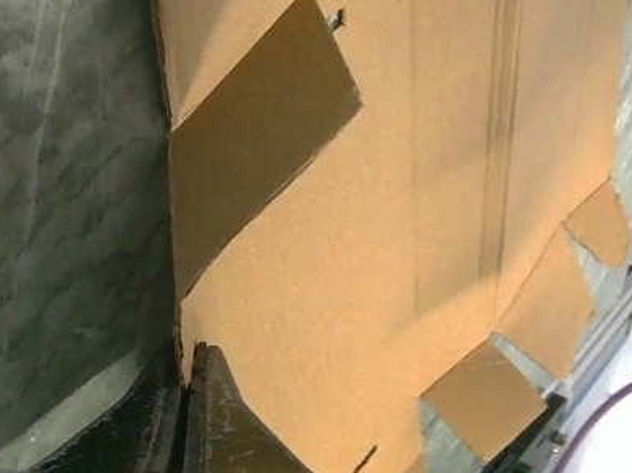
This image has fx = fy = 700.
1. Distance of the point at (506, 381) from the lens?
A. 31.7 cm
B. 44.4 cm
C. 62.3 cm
A
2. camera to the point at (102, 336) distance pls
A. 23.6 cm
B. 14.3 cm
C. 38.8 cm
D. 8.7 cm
B
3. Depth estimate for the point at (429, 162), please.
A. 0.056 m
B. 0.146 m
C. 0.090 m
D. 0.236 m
D
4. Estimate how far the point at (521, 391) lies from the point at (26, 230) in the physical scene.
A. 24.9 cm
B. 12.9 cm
A
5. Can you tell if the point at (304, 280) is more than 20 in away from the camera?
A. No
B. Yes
A
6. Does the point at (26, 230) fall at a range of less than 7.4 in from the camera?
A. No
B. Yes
B
